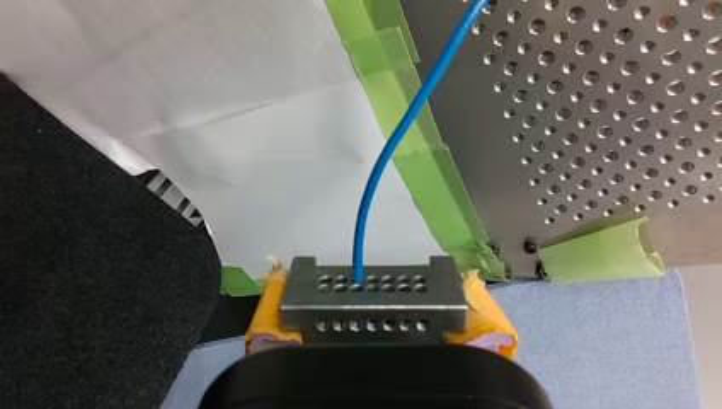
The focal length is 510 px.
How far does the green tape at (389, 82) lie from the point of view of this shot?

33.4 cm

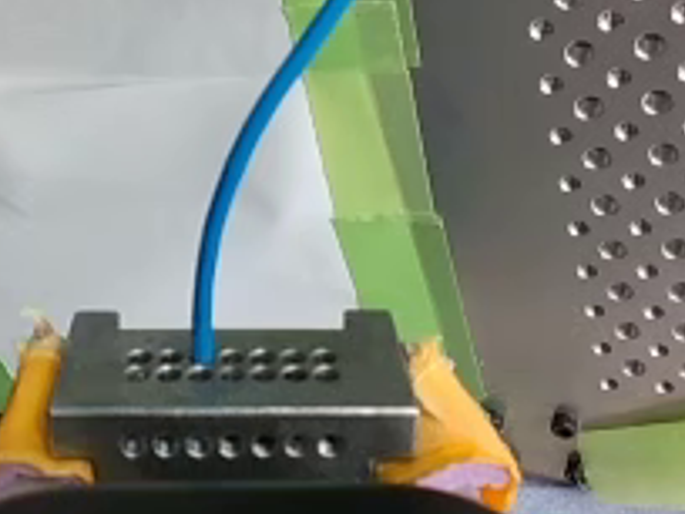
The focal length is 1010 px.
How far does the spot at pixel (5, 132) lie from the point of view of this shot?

44.8 cm

